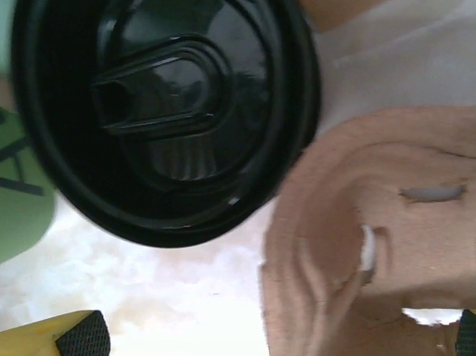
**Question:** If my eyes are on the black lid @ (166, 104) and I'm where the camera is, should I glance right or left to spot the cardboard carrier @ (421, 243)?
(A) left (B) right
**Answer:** (B)

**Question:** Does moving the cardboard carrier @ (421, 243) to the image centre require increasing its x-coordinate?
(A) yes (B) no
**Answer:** (B)

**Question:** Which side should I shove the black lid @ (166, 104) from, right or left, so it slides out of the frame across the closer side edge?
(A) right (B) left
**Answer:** (A)

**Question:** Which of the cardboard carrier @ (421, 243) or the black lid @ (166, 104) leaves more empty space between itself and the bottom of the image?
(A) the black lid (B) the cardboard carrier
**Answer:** (A)

